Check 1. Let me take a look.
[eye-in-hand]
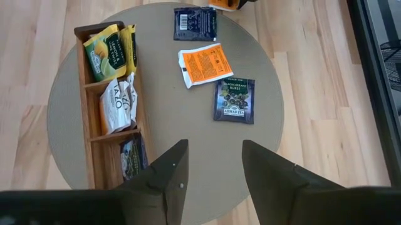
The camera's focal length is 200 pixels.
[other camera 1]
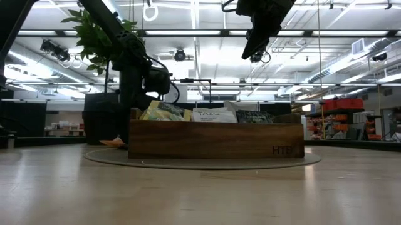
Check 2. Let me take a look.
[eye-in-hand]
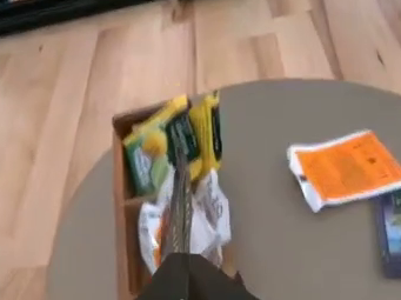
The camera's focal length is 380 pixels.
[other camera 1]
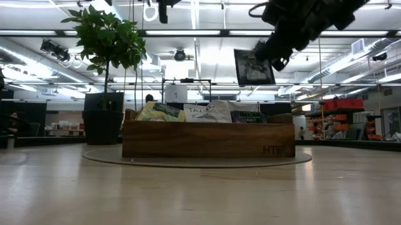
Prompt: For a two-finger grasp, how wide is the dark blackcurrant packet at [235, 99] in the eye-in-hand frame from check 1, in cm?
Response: 6.3 cm

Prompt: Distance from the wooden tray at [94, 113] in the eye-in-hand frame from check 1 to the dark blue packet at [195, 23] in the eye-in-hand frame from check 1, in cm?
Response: 22.6 cm

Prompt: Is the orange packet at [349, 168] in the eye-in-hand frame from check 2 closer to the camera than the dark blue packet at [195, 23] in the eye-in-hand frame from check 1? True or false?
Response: true

